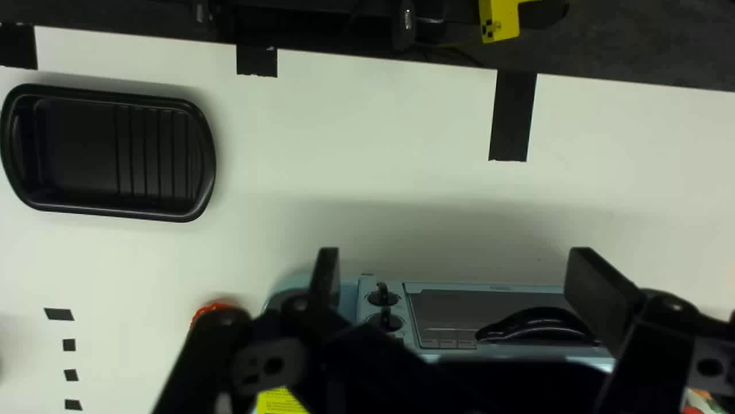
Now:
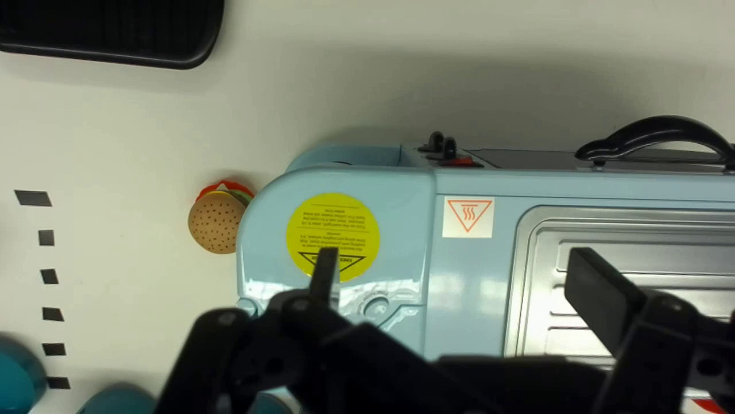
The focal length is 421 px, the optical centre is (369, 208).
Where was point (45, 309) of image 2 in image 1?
[67, 401]
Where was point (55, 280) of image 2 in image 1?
[76, 378]
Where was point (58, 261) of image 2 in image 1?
[79, 363]
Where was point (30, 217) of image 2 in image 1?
[55, 329]
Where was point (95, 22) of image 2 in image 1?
[112, 185]
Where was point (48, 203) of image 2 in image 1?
[71, 318]
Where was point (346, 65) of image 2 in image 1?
[315, 214]
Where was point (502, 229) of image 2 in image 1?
hidden
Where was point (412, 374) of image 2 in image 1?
on the gripper
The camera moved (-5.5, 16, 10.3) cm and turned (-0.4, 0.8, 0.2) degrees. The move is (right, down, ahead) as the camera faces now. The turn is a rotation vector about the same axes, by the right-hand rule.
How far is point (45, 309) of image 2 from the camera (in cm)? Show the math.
Same point in image 1: (67, 401)
Lens distortion: small
With the camera's turn undone = (67, 401) rotated by (0.4, -0.8, -0.2) degrees = (60, 400)
Shift in y = 400 - 309 = 91 px
Pixels from centre = 400 - 208 = 192 px
Depth = (focal length * move down - pixels from centre * move ahead) / shift = (421 * 16 - 192 * 10.3) / 91 = (6736 - 1977.6) / 91 = 4758.4 / 91 = 52.3 cm
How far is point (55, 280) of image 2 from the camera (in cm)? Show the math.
Same point in image 1: (76, 378)
Lens distortion: small
With the camera's turn undone = (76, 378) rotated by (0.4, -0.8, -0.2) degrees = (69, 377)
Shift in y = 377 - 280 = 97 px
Pixels from centre = 377 - 208 = 169 px
Depth = (focal length * move down - pixels from centre * move ahead) / shift = (421 * 16 - 169 * 10.3) / 97 = (6736 - 1740.7) / 97 = 4995.3 / 97 = 51.5 cm
